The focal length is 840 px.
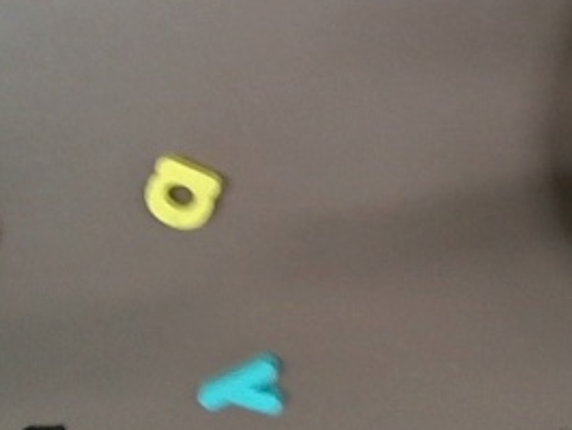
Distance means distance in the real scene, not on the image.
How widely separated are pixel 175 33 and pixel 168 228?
0.255 ft

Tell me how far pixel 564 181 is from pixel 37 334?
0.222m

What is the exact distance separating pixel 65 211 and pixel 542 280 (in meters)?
0.191

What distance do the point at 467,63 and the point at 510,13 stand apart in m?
0.024

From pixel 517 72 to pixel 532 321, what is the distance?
0.341 feet

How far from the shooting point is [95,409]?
1.212 feet

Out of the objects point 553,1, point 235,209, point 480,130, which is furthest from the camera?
point 235,209

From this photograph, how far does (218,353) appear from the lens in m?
0.354

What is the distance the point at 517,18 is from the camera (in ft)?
0.962

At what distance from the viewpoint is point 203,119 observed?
31.9 centimetres

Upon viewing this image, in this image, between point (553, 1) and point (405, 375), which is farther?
point (405, 375)

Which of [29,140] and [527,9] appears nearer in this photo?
[527,9]

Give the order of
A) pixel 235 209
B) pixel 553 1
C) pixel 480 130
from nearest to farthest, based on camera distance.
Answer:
pixel 553 1
pixel 480 130
pixel 235 209

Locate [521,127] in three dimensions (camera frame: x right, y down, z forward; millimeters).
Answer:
(89, -33, 307)

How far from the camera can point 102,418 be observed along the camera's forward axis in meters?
0.371

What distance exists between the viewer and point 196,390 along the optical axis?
36.2 centimetres

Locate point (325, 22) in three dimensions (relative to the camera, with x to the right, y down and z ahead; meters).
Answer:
(0.015, -0.071, 0.301)

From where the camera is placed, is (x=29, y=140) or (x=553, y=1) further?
(x=29, y=140)

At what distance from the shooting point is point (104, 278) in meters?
0.347

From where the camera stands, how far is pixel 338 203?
32.6cm

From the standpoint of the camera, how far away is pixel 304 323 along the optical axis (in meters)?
0.346

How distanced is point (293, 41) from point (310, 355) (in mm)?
130

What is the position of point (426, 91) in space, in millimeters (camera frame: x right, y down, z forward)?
(53, -46, 306)
